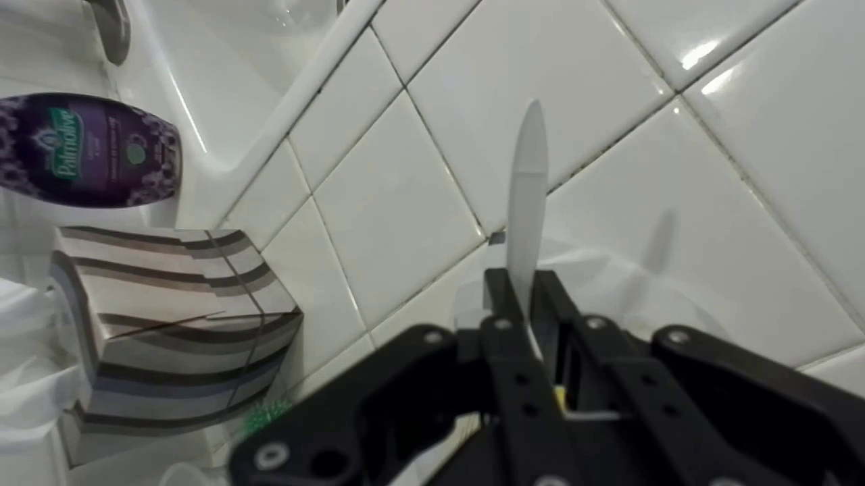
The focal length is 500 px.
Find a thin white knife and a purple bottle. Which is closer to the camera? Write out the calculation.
Thin white knife: at (527, 198), depth ≈ 16.3 cm
Purple bottle: at (88, 149), depth ≈ 44.1 cm
Comparison: 16.3 < 44.1
Closer to the camera: thin white knife
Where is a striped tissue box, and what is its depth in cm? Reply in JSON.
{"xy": [178, 308], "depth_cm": 31.8}
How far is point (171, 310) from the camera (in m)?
0.313
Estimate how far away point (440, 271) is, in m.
0.291
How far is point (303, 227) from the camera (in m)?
0.376
